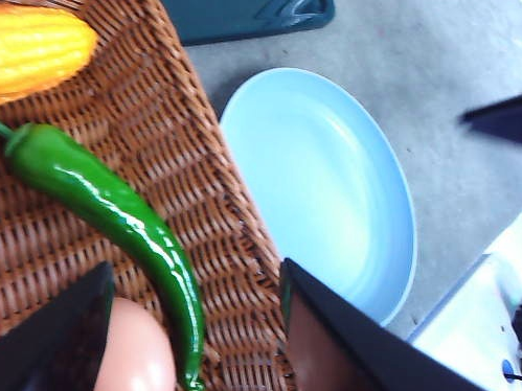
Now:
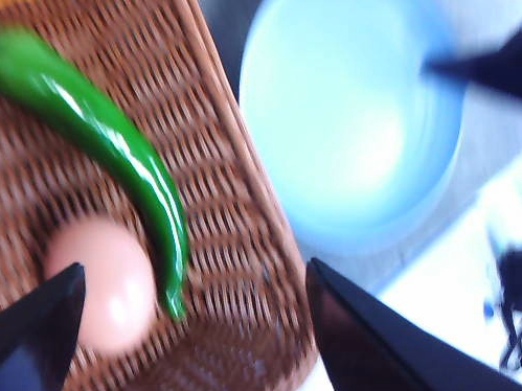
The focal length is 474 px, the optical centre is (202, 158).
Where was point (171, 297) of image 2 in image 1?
[189, 374]
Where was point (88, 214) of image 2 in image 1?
hidden
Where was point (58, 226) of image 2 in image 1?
hidden
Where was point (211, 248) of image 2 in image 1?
[226, 320]
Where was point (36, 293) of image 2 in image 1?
on the gripper
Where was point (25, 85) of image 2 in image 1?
[50, 176]
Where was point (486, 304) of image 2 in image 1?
[505, 364]
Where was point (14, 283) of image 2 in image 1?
hidden
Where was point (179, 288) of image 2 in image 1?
[197, 364]
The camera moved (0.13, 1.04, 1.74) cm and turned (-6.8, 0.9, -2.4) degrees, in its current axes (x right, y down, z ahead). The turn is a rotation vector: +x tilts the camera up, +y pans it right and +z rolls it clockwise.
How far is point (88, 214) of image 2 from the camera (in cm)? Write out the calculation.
Match in image 1: hidden, so can't triangulate
Estimated depth ≈ 24.0 cm
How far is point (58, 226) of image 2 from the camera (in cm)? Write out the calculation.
Match in image 1: hidden, so can't triangulate
Estimated depth ≈ 23.1 cm
